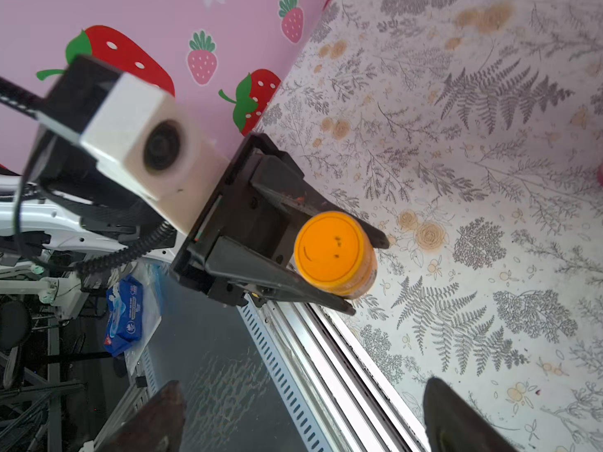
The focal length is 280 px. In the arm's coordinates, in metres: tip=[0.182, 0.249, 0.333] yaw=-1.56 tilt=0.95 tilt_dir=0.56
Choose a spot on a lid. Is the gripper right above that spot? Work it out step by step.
Lid: at (329, 247)
Going straight down, the gripper lands at: (456, 352)
Error right in the picture: about 0.007 m, after correcting for the viewing angle (in raw pixels, the point is left of the landing spot)
Error up in the picture: about 0.051 m
Picture right, in the arm's axes = (cos(yaw), sin(yaw)) = (cos(-1.56), sin(-1.56)) = (0.011, -1.000)
Picture up, in the arm's axes = (-sin(yaw), cos(yaw)) = (1.000, 0.011)
Move = error right * picture right + error up * picture up = 0.007 * (0.011, -1.000) + 0.051 * (1.000, 0.011) = (0.051, -0.006) m
Goal = tip + move = (0.182, 0.249) + (0.051, -0.006) = (0.233, 0.243) m
Length of the move = sqrt(0.051^2 + (-0.006)^2) = 0.051 m
Lined up (within 0.02 m)? 0.051 >= 0.02, so no
